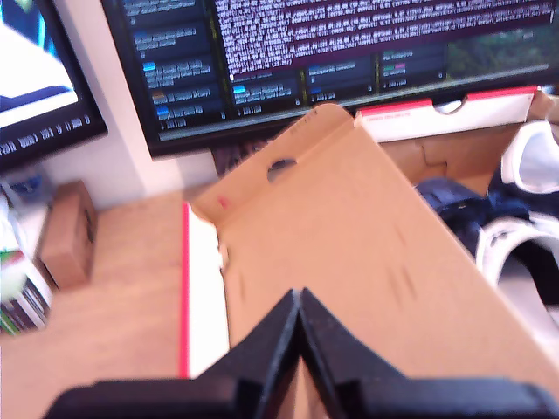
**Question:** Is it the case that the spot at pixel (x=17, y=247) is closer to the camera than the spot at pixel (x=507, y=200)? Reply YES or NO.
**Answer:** NO

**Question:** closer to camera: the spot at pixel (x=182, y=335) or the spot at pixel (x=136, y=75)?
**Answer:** The spot at pixel (x=182, y=335)

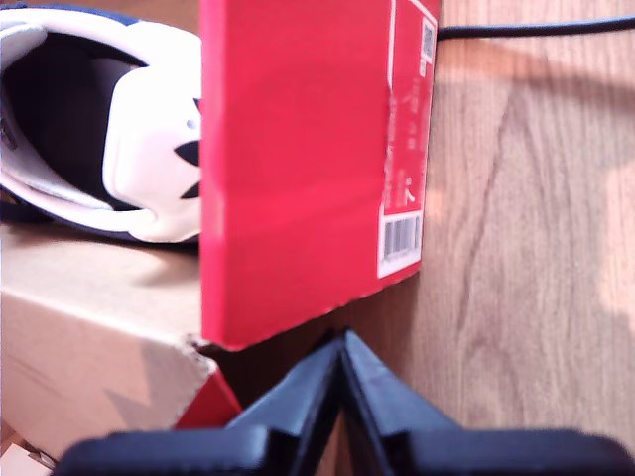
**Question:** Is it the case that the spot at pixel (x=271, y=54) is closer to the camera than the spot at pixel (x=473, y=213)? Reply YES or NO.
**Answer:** YES

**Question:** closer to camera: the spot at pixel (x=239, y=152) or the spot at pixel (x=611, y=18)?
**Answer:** The spot at pixel (x=239, y=152)

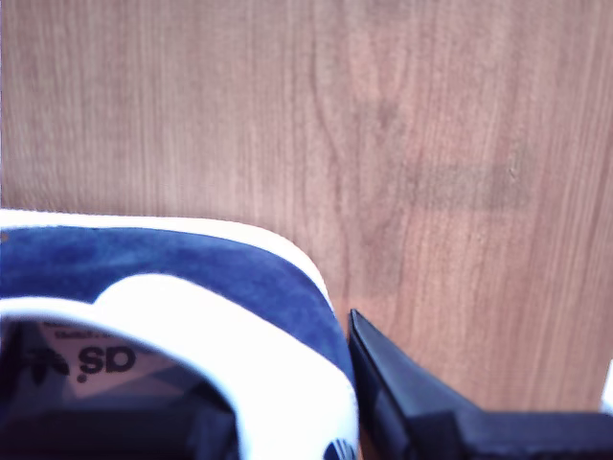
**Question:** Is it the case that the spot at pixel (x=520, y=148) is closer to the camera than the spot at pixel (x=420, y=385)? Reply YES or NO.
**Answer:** NO

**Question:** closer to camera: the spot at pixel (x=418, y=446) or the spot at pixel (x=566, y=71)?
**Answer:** The spot at pixel (x=418, y=446)

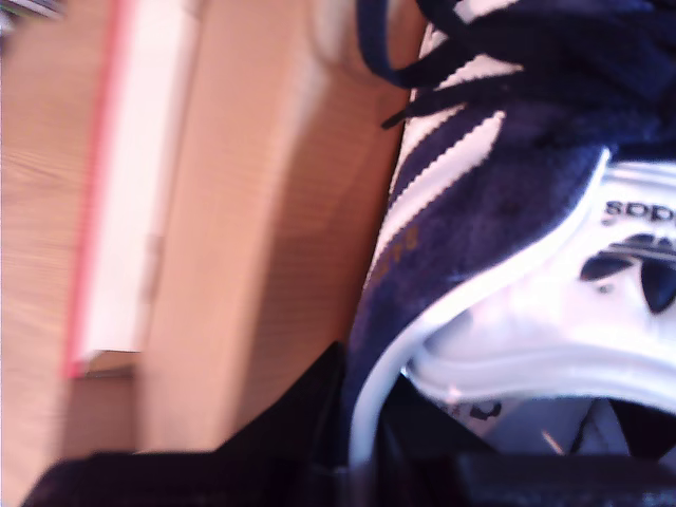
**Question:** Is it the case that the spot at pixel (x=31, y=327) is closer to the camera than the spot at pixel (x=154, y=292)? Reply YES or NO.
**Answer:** NO

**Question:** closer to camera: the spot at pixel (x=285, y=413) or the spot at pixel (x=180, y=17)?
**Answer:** The spot at pixel (x=285, y=413)

